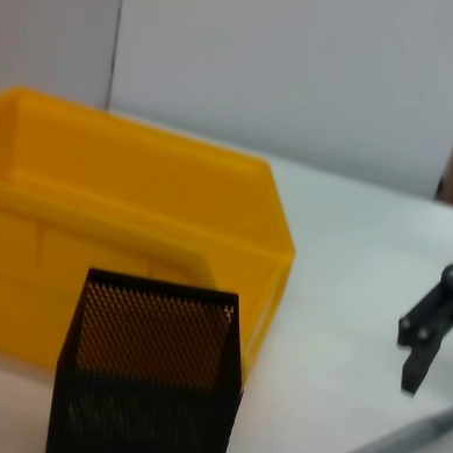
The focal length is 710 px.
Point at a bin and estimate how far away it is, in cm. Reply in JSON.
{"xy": [9, 242], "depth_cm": 37.4}
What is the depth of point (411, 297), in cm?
58.3
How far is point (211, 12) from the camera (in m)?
0.789
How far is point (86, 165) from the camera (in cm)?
48.4
